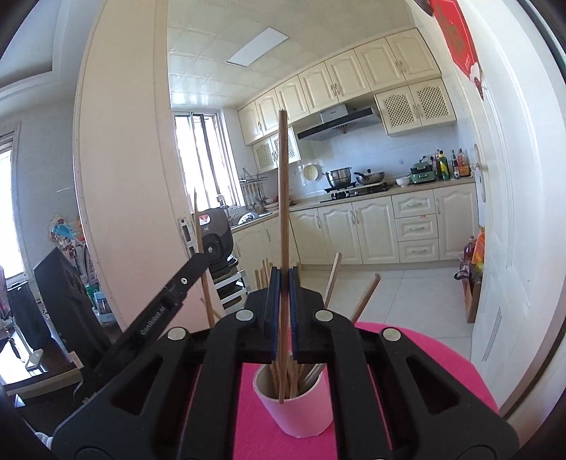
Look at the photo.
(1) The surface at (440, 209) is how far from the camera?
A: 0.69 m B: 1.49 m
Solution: B
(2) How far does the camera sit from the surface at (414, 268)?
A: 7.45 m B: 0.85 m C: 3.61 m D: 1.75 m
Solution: D
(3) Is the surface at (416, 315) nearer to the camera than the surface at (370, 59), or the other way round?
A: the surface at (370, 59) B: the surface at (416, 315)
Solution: B
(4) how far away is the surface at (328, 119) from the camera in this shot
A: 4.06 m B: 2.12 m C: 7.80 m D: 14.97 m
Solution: B
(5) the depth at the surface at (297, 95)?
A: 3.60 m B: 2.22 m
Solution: B
